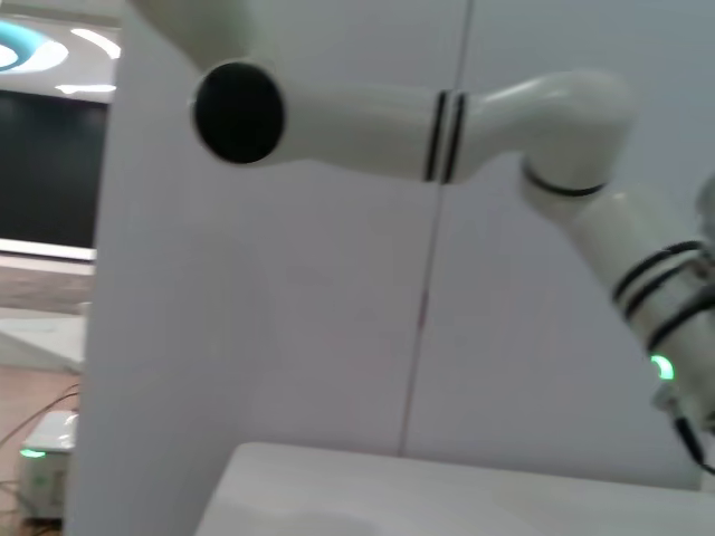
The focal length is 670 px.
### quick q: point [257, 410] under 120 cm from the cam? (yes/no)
yes

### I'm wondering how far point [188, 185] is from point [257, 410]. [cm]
24.6

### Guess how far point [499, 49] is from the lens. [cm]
69.7

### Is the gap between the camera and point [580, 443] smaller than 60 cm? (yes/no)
no

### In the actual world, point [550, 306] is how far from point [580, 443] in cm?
16.1

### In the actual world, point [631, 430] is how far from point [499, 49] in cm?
43.9

